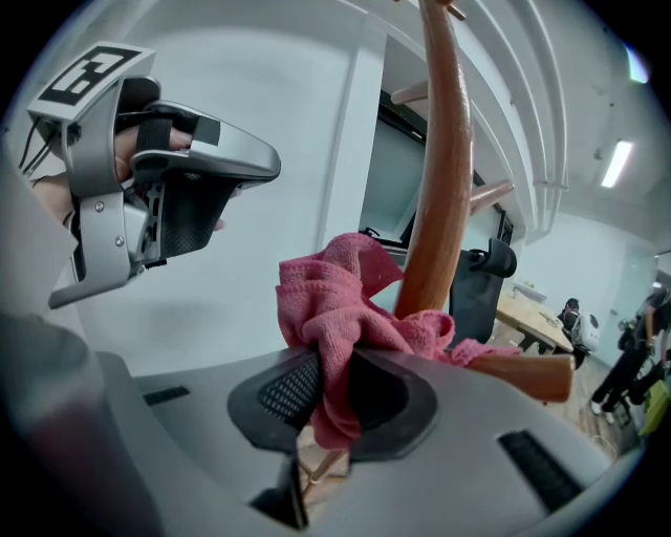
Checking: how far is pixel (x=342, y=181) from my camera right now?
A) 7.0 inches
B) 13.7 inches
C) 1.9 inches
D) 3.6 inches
B
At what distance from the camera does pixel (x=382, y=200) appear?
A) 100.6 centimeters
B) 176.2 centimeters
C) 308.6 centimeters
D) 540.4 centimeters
A
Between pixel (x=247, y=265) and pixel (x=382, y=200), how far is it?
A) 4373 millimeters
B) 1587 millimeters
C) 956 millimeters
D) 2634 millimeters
C
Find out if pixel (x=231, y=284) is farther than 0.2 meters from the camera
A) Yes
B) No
A
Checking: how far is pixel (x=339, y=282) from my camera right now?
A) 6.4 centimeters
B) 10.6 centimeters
B
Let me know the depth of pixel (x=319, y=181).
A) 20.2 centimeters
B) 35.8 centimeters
B
